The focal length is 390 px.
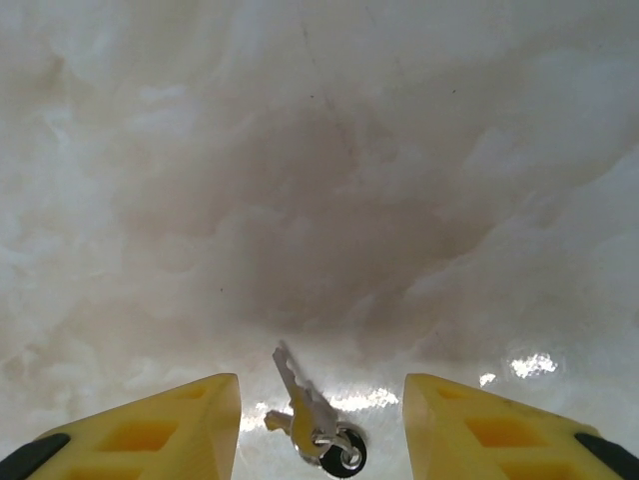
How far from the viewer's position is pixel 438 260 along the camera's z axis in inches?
3.87

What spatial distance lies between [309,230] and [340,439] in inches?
2.35

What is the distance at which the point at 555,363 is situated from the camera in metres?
0.098

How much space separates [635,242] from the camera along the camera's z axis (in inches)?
3.55

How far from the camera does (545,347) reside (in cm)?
9.8

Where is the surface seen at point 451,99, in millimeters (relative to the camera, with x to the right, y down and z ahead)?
(31, -34, 91)

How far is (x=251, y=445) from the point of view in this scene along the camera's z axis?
11.7 centimetres

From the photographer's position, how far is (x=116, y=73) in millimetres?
103

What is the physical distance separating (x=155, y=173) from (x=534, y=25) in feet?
0.323

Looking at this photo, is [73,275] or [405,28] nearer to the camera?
[405,28]

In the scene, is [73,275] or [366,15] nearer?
[366,15]

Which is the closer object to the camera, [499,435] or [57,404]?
[499,435]

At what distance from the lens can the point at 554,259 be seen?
3.69 inches

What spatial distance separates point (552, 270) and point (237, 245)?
8.0 cm

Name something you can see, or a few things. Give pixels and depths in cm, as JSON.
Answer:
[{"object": "key", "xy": [305, 416], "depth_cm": 11.1}]

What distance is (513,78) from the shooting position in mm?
88

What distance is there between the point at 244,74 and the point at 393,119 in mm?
39

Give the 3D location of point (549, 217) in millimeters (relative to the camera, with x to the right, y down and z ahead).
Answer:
(54, -6, 92)
